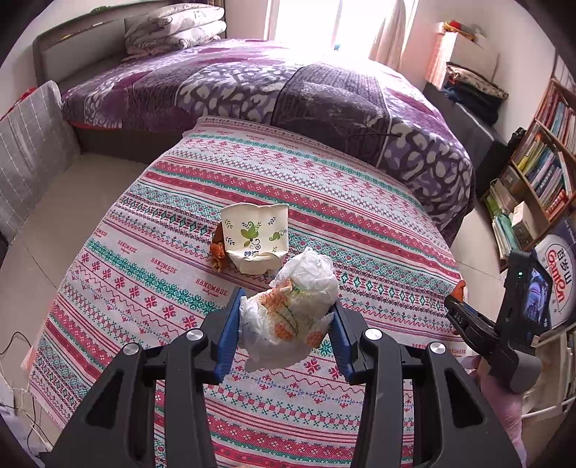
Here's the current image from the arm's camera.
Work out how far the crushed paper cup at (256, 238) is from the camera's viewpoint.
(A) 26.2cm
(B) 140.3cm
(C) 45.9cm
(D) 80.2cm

(A)

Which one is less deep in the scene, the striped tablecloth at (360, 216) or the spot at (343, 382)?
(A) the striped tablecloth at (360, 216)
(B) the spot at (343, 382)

(B)

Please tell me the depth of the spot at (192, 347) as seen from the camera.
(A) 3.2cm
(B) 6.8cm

(B)

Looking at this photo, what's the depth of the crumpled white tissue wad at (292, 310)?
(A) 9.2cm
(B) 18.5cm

(A)

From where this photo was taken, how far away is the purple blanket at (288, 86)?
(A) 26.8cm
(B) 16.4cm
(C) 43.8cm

(C)

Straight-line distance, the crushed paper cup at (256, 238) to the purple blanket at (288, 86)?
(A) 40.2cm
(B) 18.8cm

(A)

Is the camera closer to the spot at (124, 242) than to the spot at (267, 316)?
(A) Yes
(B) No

(B)

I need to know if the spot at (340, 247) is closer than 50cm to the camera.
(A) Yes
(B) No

(A)

